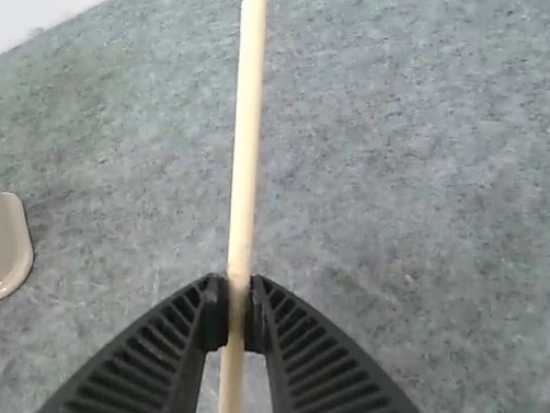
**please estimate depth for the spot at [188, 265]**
23 cm

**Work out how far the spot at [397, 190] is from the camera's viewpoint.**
22 cm

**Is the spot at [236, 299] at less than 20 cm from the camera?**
yes

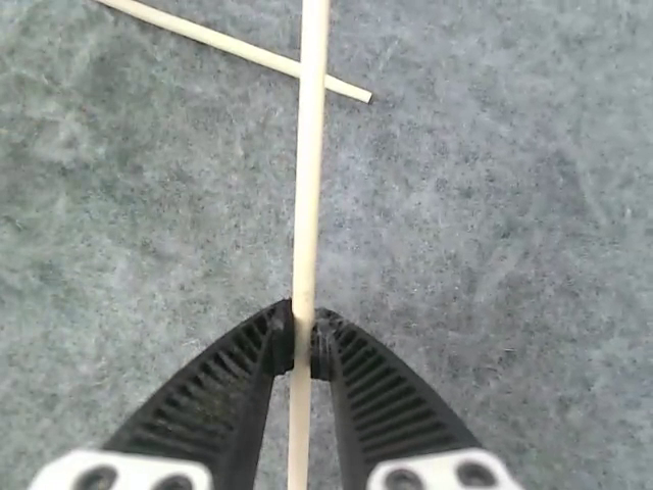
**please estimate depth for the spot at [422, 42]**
19 cm

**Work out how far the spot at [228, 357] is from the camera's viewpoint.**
11 cm

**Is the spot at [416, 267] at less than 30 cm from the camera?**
yes

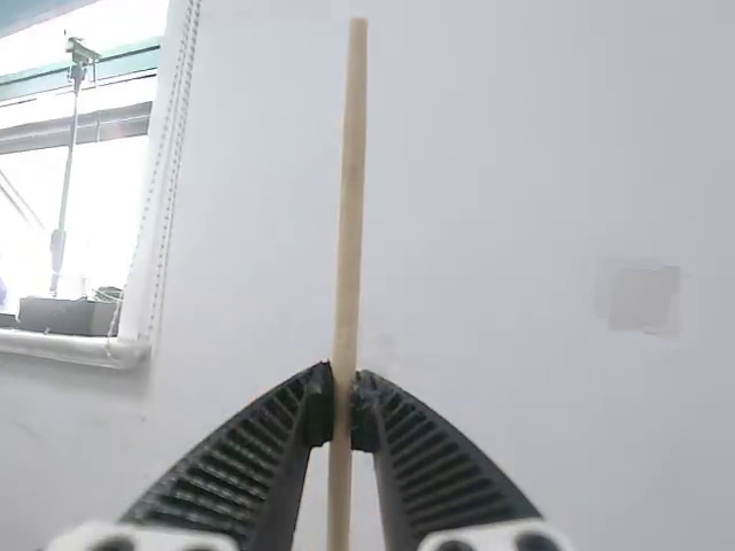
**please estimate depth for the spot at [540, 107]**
49 cm

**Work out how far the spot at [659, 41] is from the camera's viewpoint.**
46 cm

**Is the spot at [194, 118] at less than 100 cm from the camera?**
yes

